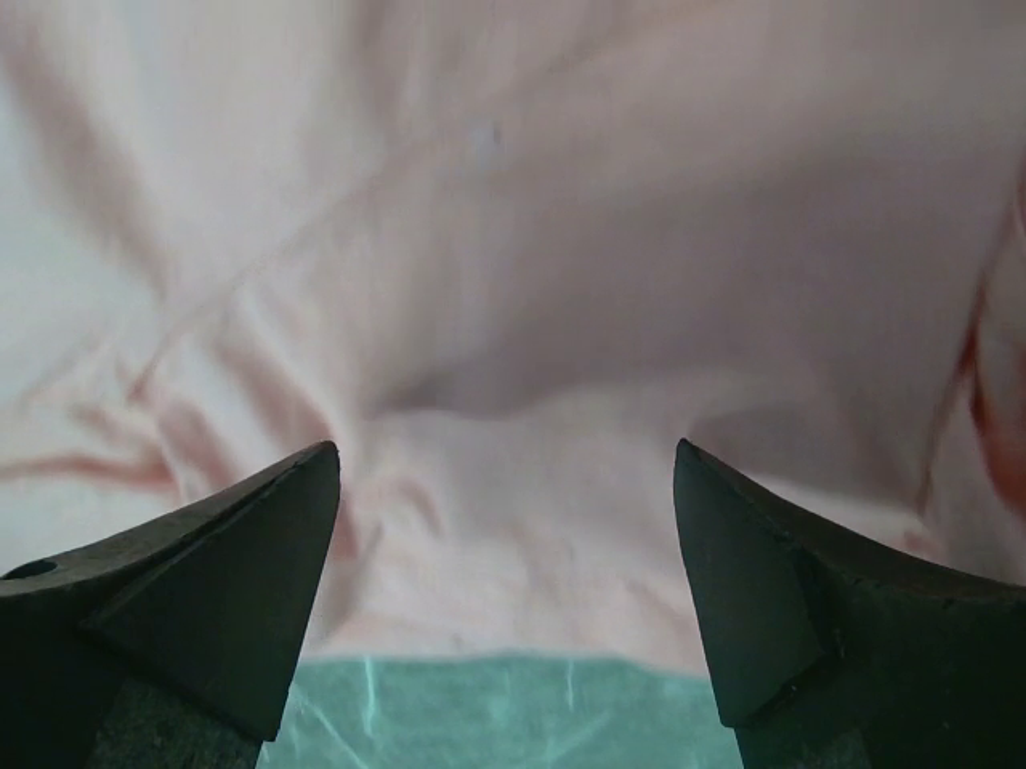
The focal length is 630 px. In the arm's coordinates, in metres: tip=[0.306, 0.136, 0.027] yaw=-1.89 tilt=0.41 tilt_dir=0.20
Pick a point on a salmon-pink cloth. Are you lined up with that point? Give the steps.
Salmon-pink cloth: at (504, 247)
Where the gripper would land: (520, 418)
Offset right in the image: about -0.003 m
Offset up in the image: about 0.046 m
Image right, in the arm's axes = (cos(yaw), sin(yaw)) = (cos(-1.89), sin(-1.89)) = (-0.314, -0.949)
Image up, in the arm's axes = (-sin(yaw), cos(yaw)) = (0.949, -0.314)
Move = offset right * image right + offset up * image up = -0.003 * (-0.314, -0.949) + 0.046 * (0.949, -0.314) = (0.045, -0.012) m
New position = tip + move = (0.306, 0.136) + (0.045, -0.012) = (0.351, 0.124) m
Distance to move = sqrt(0.045^2 + (-0.012)^2) = 0.047 m
Lined up (within 0.02 m)? 0.047 >= 0.02, so no
